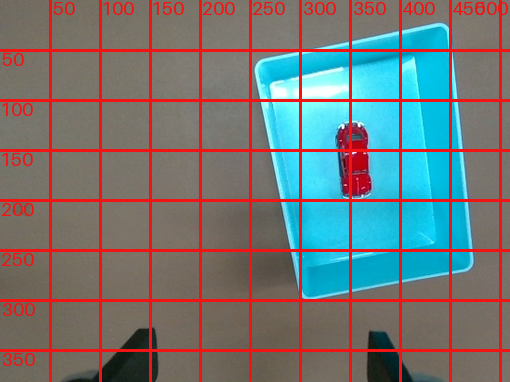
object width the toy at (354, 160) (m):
0.043
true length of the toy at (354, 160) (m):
0.114
